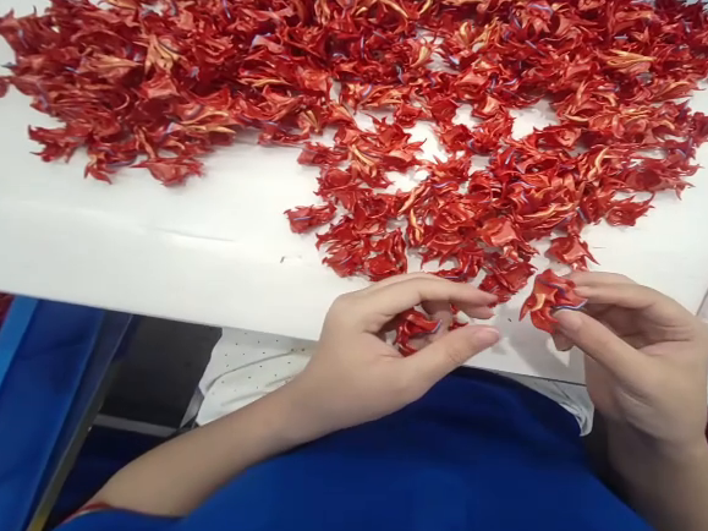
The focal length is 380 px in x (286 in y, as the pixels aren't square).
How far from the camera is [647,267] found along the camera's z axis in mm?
253

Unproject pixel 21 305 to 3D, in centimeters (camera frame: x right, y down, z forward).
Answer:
(-29.5, 4.0, 42.4)

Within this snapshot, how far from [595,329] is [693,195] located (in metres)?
0.19

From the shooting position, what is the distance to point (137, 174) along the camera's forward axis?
30.8 cm

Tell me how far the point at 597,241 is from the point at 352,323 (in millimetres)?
199

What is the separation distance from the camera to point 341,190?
0.26m

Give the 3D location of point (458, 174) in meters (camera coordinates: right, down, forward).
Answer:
(0.075, -0.087, 0.259)

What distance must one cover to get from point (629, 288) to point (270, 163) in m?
0.26

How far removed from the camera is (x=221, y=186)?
299 mm

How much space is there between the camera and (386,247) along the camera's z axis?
271 millimetres

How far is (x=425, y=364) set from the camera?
7.51 inches

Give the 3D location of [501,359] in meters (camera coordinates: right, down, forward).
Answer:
(0.102, 0.084, 0.270)

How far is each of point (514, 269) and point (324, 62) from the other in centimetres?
25.2

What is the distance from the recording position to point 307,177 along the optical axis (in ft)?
0.95

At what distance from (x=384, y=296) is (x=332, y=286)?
0.313ft

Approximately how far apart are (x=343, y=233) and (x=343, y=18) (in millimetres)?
206

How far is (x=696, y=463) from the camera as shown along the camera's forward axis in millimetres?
198

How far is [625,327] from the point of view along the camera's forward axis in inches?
8.23
